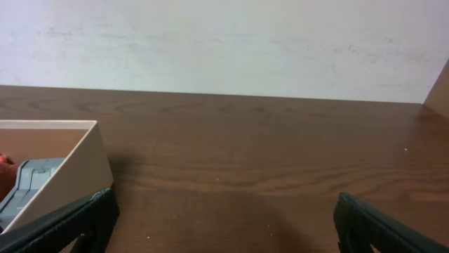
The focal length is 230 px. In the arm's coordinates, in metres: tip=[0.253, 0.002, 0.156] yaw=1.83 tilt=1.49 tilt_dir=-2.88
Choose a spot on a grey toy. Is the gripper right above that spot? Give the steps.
Grey toy: at (25, 184)
Spot straight below the gripper: below the picture
Error right in the picture ≈ -0.200 m
Error up in the picture ≈ 0.102 m
Picture right, in the arm's axes = (cos(yaw), sin(yaw)) = (cos(1.83), sin(1.83)) = (-0.256, 0.967)
Picture up, in the arm's axes = (-sin(yaw), cos(yaw)) = (-0.967, -0.256)
Move = error right × picture right + error up × picture up = -0.200 × (-0.256, 0.967) + 0.102 × (-0.967, -0.256) = (-0.047, -0.220) m
New position = tip + move = (0.253, 0.002) + (-0.047, -0.220) = (0.206, -0.218) m
Distance to move = √((-0.047)² + (-0.220)²) = 0.225 m
Lined up (within 0.02 m)? 0.225 ≥ 0.02, so no
